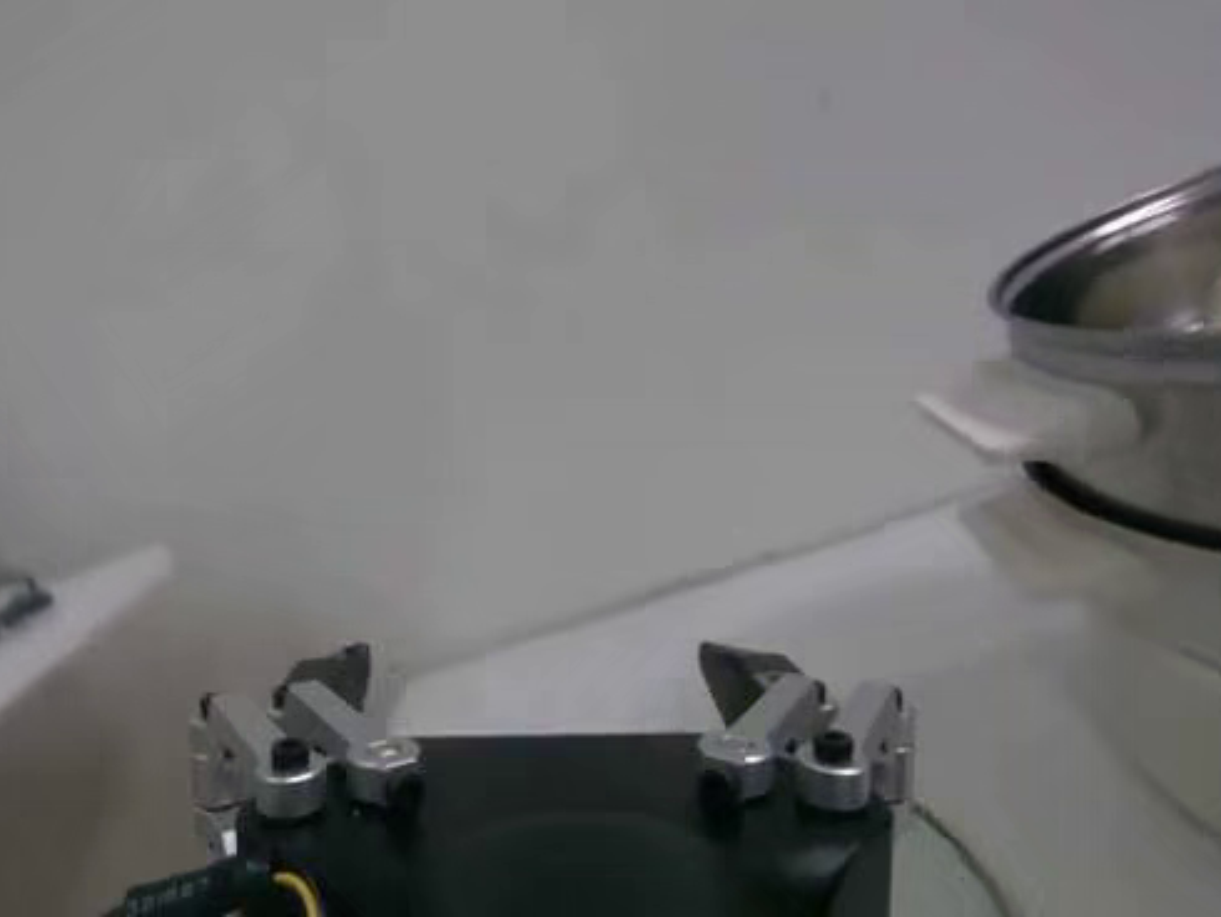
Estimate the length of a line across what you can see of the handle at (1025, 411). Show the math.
Actual span ≈ 7.4 cm
Endpoints: (923, 411), (1135, 411)
Apparent span = 1135 - 923 = 212 px
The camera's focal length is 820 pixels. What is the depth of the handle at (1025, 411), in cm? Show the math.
Depth = focal length × actual span / apparent span = 820 × 7.4 / 212 = 28.6 cm
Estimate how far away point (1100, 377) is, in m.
0.273
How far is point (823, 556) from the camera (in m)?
0.647
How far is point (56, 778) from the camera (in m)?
0.820
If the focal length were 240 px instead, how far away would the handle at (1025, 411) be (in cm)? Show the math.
Depth = focal length × actual span / apparent span = 240 × 7.4 / 212 = 8.4 cm
